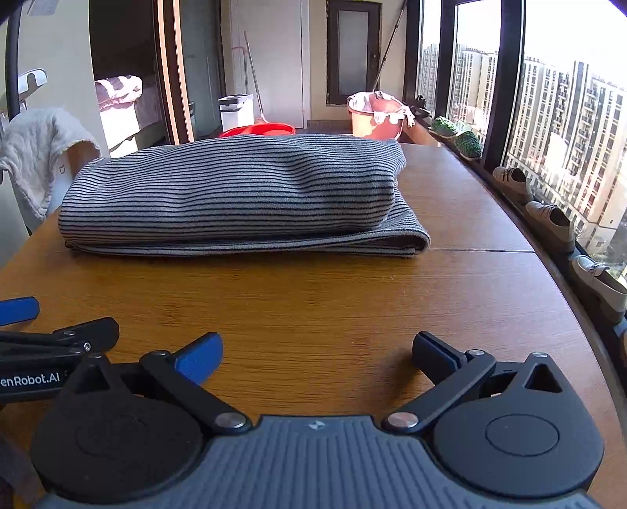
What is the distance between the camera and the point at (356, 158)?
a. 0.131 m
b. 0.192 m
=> b.
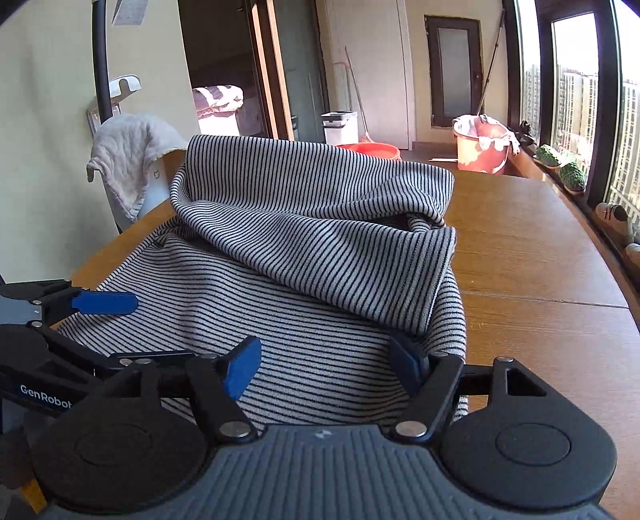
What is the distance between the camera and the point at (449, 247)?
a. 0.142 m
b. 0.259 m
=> a.
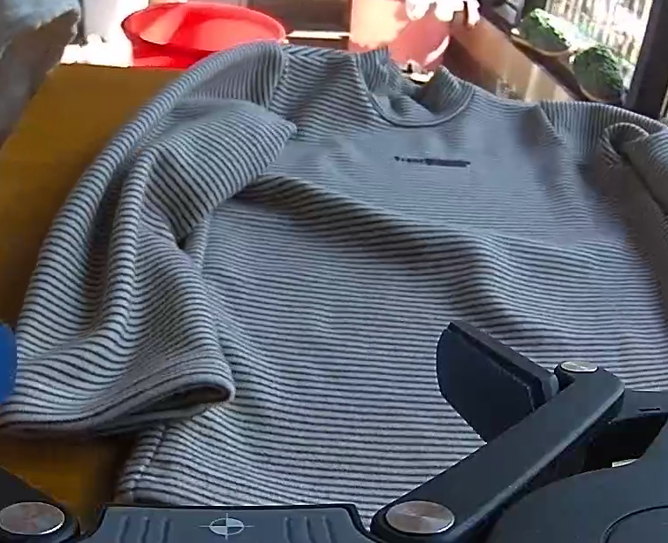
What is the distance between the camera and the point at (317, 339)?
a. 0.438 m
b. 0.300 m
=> b.
